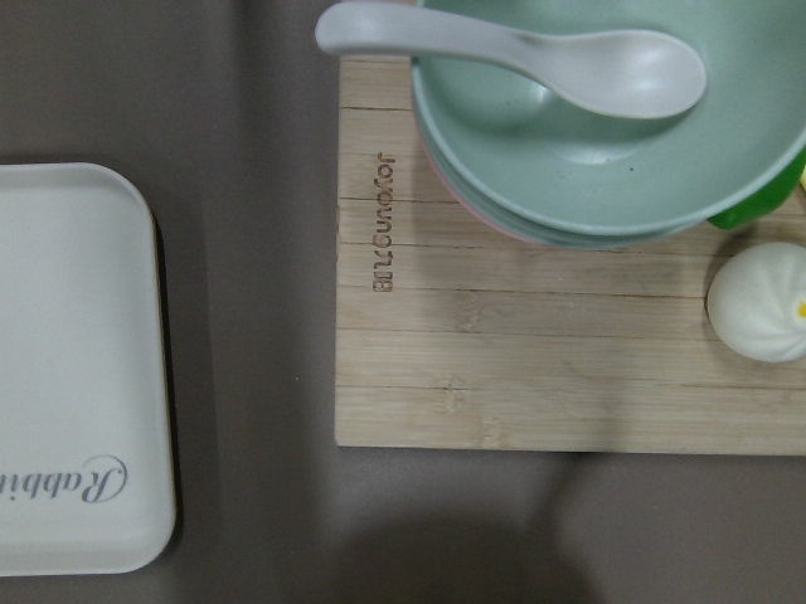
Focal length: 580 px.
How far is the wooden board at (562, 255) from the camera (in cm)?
30.5
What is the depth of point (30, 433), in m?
0.326
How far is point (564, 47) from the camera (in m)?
0.216
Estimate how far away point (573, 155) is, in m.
0.238
